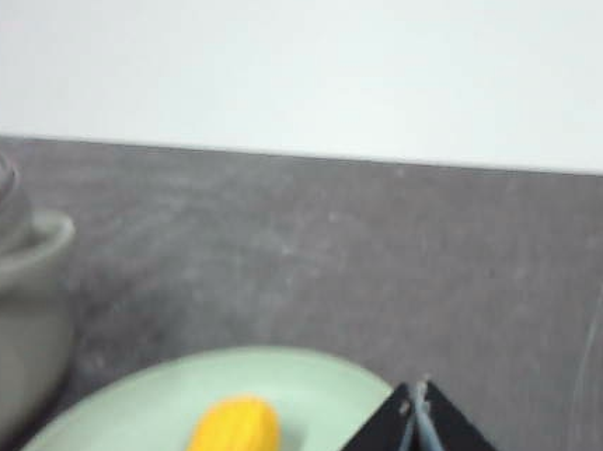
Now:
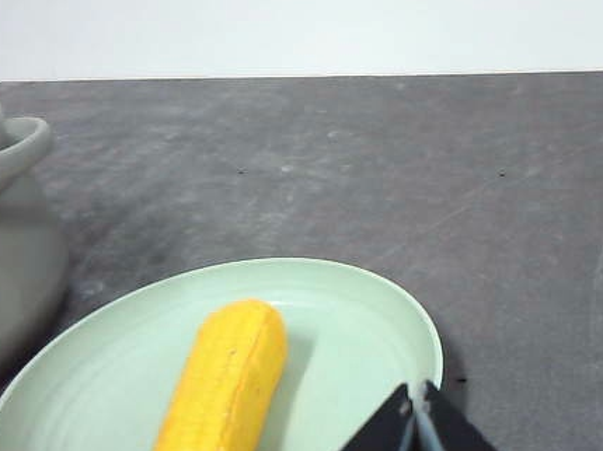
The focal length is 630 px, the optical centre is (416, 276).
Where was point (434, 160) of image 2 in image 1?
[428, 253]
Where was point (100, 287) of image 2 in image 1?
[100, 364]
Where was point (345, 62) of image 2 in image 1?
[349, 146]
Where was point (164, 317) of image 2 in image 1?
[162, 402]
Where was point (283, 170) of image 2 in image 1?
[284, 252]
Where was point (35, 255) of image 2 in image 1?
[46, 338]
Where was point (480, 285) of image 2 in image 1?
[466, 386]
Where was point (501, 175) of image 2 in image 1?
[491, 273]
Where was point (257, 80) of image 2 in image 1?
[263, 156]
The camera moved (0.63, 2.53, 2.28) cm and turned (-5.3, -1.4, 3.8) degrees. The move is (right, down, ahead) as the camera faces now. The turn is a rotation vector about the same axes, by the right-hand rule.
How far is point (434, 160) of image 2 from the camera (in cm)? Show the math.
Match in image 1: (428, 253)
Lens distortion: small
Corrected for the turn = (428, 253) rotated by (5.3, 1.4, -3.8) degrees = (440, 193)
Parallax in y = 193 − 160 = 33 px
Pixels from centre = 193 − 276 = -83 px
Depth = (focal length × move down − pixels from centre × move ahead) / parallax = (630 × 2.53 − (-83) × 2.28) / 33 = (1593.9 − (-189.24)) / 33 = 1783.14 / 33 = 54.0 cm
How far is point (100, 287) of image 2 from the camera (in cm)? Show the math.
Match in image 1: (100, 364)
Lens distortion: small
Corrected for the turn = (100, 364) rotated by (5.3, 1.4, -3.8) degrees = (127, 324)
Parallax in y = 324 − 287 = 37 px
Pixels from centre = 324 − 276 = 48 px
Depth = (focal length × move down − pixels from centre × move ahead) / parallax = (630 × 2.53 − 48 × 2.28) / 37 = (1593.9 − 109.44) / 37 = 1484.46 / 37 = 40.1 cm
